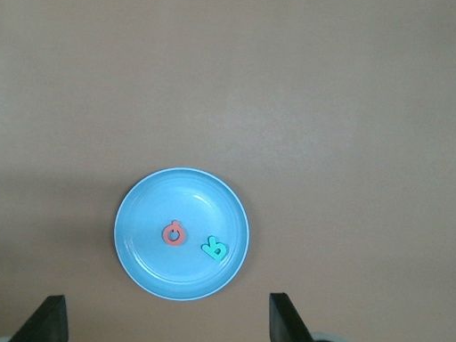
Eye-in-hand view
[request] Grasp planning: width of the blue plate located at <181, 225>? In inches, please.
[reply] 7.7 inches, roughly.
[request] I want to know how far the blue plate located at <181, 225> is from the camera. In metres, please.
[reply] 0.521 metres.
